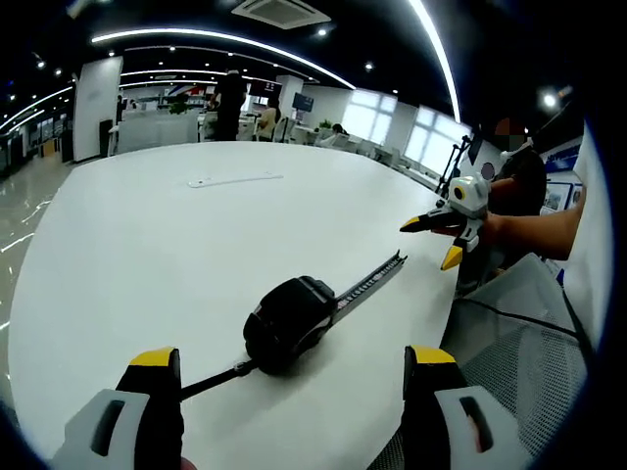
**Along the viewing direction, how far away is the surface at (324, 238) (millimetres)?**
370mm

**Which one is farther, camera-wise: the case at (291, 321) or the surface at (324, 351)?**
the surface at (324, 351)

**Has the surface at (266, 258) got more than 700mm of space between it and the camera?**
no

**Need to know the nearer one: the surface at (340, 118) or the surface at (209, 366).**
the surface at (209, 366)

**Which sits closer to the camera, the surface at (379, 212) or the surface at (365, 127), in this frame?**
the surface at (379, 212)

